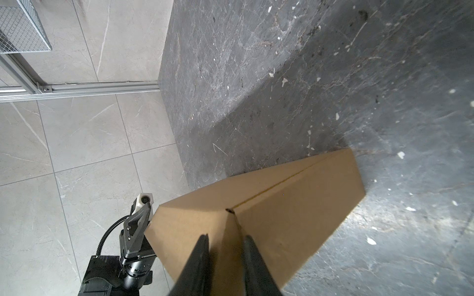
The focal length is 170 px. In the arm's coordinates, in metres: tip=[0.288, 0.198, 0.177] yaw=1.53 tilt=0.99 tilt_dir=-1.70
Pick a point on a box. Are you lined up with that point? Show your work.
Box: at (295, 210)
Going straight down, the gripper lands at: (240, 233)
Offset right in the picture ≈ 0.004 m
Offset up in the picture ≈ -0.003 m
Picture right, in the arm's axes = (cos(yaw), sin(yaw)) = (cos(1.53), sin(1.53)) = (0.041, 0.999)
Picture up, in the arm's axes = (-sin(yaw), cos(yaw)) = (-0.999, 0.041)
Move = offset right × picture right + offset up × picture up = 0.004 × (0.041, 0.999) + (-0.003) × (-0.999, 0.041) = (0.003, 0.004) m
Goal = tip + move = (0.288, 0.198) + (0.003, 0.004) = (0.291, 0.202) m
Length of the move = √(0.003² + 0.004²) = 0.005 m
Lined up (within 0.02 m)? 0.005 < 0.02, so yes
